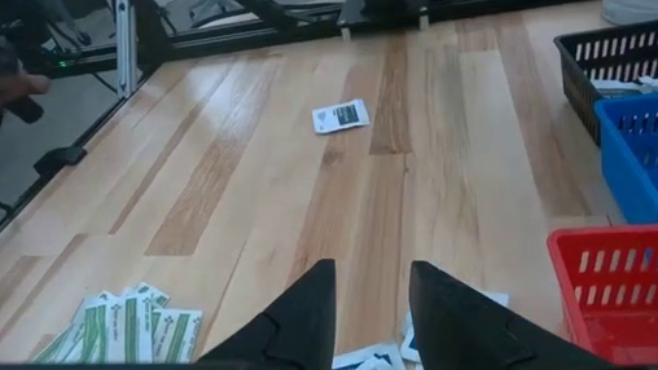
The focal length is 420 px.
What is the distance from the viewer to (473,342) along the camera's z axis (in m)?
0.067

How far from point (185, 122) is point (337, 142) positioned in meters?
0.212

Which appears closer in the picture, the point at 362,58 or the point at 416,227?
the point at 416,227

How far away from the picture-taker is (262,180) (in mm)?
388

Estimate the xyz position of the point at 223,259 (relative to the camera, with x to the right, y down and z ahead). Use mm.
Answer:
(-81, 57, 320)

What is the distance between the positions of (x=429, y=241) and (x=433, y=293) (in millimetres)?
211

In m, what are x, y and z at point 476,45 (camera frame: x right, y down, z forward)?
(0.173, -0.163, 0.497)

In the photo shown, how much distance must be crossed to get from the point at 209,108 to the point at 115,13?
0.796 ft

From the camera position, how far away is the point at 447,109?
0.409m

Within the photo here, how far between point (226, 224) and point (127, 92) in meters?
0.371

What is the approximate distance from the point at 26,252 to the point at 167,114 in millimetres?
231

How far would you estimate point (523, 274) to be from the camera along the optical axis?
0.831 ft

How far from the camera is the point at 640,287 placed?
20.9 cm

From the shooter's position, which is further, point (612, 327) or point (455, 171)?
point (455, 171)

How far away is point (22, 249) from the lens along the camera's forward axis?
38.6 cm

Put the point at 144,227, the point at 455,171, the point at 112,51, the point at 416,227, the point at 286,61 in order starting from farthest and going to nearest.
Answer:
the point at 112,51 > the point at 286,61 > the point at 144,227 > the point at 455,171 > the point at 416,227

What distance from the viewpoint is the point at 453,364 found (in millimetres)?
75

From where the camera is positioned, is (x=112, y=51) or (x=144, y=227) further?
(x=112, y=51)

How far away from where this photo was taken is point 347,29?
0.584m

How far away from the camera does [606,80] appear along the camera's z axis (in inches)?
13.24

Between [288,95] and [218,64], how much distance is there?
188mm

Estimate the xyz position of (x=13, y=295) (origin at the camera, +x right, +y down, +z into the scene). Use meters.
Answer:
(-0.259, 0.091, 0.341)

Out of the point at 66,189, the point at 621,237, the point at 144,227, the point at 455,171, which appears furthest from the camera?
the point at 66,189
